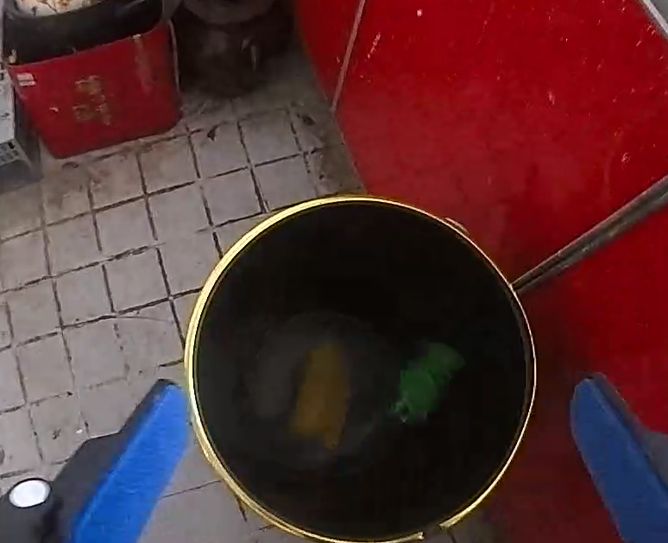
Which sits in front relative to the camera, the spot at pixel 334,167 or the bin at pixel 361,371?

the bin at pixel 361,371

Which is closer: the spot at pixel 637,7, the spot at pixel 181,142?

the spot at pixel 637,7

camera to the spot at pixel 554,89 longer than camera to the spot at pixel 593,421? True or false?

true

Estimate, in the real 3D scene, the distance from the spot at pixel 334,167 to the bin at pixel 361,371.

48.5 cm

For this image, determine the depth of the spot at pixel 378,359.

56.4 cm

